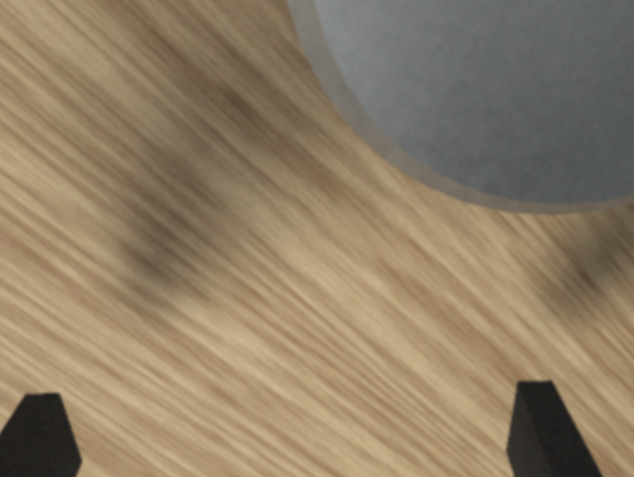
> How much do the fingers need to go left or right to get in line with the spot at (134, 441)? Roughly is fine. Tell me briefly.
Close to 46 mm left.
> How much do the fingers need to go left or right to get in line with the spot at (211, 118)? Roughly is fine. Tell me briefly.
Close to 16 mm left.
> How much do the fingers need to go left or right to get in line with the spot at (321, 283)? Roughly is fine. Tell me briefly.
Close to 6 mm right.
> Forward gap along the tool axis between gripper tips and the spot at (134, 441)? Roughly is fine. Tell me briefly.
It's 30 mm.
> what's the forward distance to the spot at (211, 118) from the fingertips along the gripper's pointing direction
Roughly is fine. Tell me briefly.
That'd be 30 mm.
